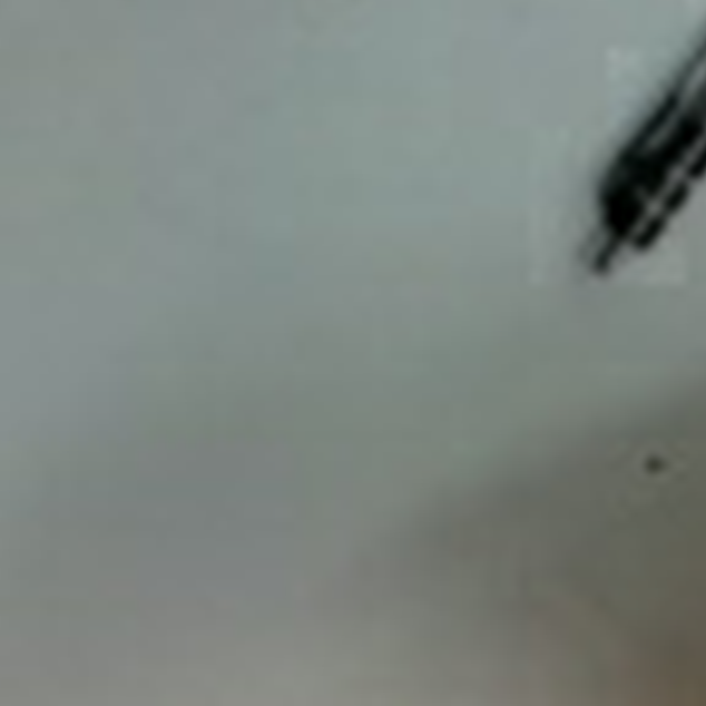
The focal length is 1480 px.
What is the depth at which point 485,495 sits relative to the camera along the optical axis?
32.4cm

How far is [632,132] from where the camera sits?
0.301m

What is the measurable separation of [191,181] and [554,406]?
0.090m

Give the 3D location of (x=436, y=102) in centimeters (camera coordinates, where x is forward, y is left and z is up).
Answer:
(30.3, -1.7, 5.0)

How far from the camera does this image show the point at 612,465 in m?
0.321

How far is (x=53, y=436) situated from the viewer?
32.7 cm

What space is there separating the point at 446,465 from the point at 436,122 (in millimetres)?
74

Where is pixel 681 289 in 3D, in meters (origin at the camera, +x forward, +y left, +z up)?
(0.309, -0.069, 0.013)

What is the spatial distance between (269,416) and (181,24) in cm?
8.2

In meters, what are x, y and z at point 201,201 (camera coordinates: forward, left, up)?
(0.311, 0.031, 0.031)

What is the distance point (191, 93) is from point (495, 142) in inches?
2.43

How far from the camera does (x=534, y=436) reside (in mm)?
320

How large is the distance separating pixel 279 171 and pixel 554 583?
0.109m

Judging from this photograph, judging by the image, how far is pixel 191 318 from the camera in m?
0.318

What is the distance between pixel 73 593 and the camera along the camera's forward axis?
0.337 metres

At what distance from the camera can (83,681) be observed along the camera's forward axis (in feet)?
1.124

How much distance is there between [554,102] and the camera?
11.85 inches
